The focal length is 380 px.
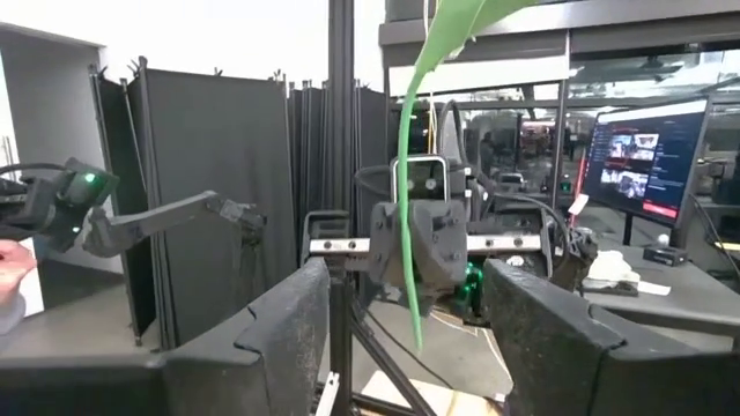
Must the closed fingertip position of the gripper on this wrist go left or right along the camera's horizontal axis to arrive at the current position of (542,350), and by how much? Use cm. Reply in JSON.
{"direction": "right", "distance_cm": 2.3}

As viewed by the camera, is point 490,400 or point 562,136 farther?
point 562,136

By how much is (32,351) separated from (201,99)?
204.1cm

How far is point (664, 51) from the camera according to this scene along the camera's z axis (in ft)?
8.92

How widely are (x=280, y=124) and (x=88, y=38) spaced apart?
168.2cm

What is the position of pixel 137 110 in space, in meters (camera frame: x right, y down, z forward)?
(-1.377, -0.568, 2.134)

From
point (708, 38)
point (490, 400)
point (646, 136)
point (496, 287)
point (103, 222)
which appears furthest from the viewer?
point (708, 38)

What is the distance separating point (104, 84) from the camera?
222.1cm

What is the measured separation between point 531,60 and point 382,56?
50.76 inches

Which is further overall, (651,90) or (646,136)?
(651,90)

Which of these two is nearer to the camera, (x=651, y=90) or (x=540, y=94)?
(x=651, y=90)

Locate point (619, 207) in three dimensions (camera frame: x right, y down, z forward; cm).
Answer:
(74.6, -0.5, 114.7)

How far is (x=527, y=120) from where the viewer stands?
3230 millimetres

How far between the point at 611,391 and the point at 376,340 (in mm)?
671

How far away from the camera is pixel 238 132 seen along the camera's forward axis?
7.728 ft

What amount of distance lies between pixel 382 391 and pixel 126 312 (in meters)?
3.00

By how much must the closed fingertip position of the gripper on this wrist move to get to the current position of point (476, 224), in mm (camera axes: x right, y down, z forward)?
(66, -7, 179)

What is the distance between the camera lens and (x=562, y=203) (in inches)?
128.94

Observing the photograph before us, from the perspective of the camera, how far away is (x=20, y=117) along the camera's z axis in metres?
2.77

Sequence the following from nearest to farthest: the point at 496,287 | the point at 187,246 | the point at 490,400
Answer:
the point at 496,287
the point at 490,400
the point at 187,246

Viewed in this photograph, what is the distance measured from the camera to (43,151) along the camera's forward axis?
2.89 m

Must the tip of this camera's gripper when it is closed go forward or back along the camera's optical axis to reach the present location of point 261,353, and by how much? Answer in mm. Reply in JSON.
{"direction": "back", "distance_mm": 50}

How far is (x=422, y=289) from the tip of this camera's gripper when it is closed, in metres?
0.17

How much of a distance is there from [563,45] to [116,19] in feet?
11.32

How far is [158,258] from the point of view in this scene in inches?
85.83

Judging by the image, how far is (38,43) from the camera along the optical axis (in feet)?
9.06

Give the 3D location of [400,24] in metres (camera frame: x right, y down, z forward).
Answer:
(0.207, -1.612, 3.264)
